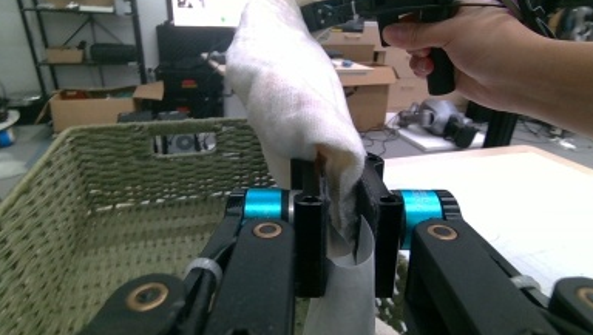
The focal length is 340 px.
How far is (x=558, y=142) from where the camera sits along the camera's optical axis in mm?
2809

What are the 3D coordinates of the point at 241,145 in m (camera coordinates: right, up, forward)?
(-0.076, 0.030, 0.466)

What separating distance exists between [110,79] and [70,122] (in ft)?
2.760

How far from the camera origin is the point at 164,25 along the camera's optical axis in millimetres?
2763

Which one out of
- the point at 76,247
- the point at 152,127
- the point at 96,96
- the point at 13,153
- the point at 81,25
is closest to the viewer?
the point at 76,247

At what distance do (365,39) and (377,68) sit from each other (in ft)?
1.450

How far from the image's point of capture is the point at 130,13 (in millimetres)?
2506

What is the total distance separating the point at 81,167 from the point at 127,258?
5.29 inches

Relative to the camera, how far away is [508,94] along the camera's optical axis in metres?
0.249

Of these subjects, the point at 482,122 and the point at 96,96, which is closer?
the point at 96,96

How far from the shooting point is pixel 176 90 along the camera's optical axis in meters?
2.740

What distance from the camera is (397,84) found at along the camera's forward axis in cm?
307.9

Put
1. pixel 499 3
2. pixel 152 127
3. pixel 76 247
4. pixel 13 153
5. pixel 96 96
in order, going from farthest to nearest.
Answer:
pixel 96 96, pixel 13 153, pixel 152 127, pixel 76 247, pixel 499 3

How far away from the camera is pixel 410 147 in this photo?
2.524m

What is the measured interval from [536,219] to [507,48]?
1.156 ft

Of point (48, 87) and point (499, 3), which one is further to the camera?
point (48, 87)

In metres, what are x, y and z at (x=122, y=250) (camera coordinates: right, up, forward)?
(-0.193, -0.093, 0.375)

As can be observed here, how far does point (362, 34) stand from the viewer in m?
2.767

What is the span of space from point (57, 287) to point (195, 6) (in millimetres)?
1616

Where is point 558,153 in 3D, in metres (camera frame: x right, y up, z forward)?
(2.075, 0.110, 2.603)

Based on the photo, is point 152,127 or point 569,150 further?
point 569,150

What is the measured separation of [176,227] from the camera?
416 millimetres

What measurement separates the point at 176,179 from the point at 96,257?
13.4 cm
